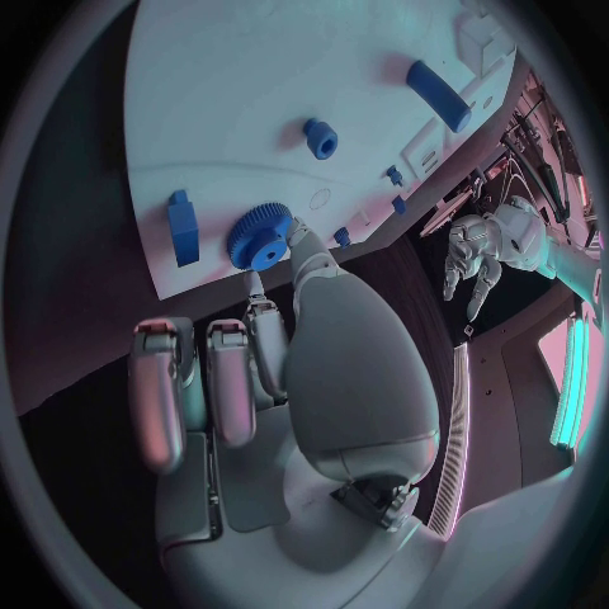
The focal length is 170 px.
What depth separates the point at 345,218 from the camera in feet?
0.718

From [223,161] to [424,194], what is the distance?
463 millimetres

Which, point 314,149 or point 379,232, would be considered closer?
point 314,149

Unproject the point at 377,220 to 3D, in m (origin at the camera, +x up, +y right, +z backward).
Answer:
(0.134, 0.154, -0.304)

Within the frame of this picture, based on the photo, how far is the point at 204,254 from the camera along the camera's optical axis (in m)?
0.122

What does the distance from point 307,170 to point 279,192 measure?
0.024 metres

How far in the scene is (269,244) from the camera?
0.125 m

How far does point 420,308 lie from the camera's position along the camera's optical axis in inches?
58.98

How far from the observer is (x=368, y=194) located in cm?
19.1

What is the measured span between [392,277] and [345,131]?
1362 mm

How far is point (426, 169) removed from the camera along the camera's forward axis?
0.183m

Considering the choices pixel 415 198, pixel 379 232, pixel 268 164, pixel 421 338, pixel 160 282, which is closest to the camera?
pixel 268 164

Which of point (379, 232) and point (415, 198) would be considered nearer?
point (415, 198)

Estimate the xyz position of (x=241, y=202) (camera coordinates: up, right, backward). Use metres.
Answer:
(0.055, -0.039, -0.103)

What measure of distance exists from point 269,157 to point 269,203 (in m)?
0.036

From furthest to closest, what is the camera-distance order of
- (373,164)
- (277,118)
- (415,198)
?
(415,198)
(373,164)
(277,118)

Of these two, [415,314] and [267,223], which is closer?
[267,223]

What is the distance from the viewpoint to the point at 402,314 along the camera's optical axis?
3.880ft

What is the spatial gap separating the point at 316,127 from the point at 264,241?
7.5 cm

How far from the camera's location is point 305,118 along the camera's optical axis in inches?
2.82

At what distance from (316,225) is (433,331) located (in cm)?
206.6

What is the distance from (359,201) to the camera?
0.639ft

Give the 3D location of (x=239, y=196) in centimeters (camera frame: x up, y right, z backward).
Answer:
(5.5, -3.9, -9.7)
